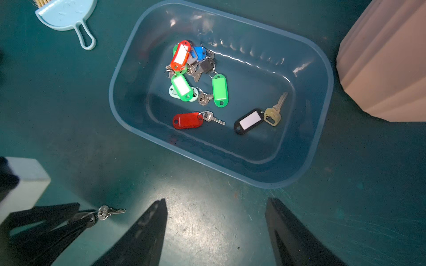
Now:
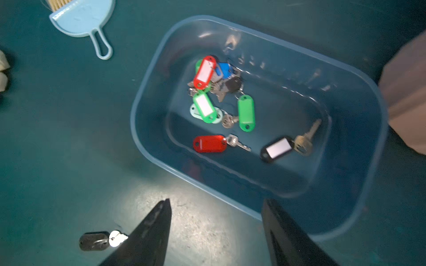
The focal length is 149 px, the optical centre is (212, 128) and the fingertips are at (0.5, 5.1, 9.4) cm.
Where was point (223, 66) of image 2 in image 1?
[198, 49]
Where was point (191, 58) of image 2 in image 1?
[168, 44]
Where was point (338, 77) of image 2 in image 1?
[295, 50]
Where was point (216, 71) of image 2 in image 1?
[191, 54]
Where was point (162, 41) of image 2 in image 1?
[135, 26]
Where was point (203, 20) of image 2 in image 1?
[173, 4]
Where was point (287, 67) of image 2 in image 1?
[255, 46]
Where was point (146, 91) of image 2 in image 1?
[123, 70]
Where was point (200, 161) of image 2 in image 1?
[180, 136]
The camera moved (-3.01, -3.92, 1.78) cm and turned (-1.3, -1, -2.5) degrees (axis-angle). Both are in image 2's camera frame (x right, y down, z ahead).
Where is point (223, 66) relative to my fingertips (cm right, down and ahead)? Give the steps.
Match in image 1: (198, 49)
Lens distortion: small, but non-square pixels can throw off triangulation
Depth by eye ~ 22.1 cm
Right of the camera ~ 1.7 cm
Down from the camera ~ -8.6 cm
Offset = (right, down, depth) - fingertips = (1.7, -8.6, 22.1) - (0.5, 5.1, 9.4) = (1.2, -13.7, 12.7) cm
Between the fingers? no
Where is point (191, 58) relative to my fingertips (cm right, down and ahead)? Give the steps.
Match in image 1: (168, 44)
Lens distortion: small, but non-square pixels can throw off triangulation
Depth by eye ~ 23.0 cm
Right of the camera ~ -3.2 cm
Down from the camera ~ -10.1 cm
Offset = (right, down, depth) - fingertips = (-3.2, -10.1, 23.0) - (0.5, 5.1, 9.4) = (-3.7, -15.2, 13.6) cm
Between the fingers? no
